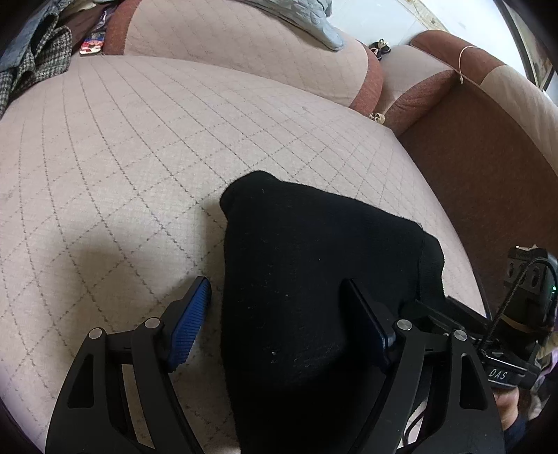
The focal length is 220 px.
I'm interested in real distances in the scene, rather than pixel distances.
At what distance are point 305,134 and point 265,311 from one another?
258 millimetres

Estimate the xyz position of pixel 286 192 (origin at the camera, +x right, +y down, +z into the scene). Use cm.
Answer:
(0.5, -2.2, 12.6)

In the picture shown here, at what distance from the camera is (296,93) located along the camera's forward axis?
382mm

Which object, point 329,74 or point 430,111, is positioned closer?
point 329,74

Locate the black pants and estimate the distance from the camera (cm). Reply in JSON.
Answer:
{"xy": [314, 279], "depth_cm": 10.5}

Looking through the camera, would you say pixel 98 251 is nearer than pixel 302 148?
Yes

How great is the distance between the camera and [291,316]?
3.51 inches

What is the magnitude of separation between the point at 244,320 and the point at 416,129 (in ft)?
2.50

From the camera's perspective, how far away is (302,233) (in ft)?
0.38

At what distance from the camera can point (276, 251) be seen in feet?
0.34

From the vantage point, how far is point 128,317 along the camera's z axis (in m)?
0.09

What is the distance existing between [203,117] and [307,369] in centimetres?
25.1

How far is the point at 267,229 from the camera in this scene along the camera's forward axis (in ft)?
0.35

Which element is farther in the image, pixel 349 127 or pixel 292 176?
pixel 349 127

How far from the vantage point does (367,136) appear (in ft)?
1.31

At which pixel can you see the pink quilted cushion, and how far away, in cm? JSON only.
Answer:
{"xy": [139, 139], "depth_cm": 15.8}

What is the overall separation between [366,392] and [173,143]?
234 millimetres

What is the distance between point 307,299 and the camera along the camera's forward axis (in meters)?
0.10

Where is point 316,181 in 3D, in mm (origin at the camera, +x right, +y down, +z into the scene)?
(42, -50, 225)
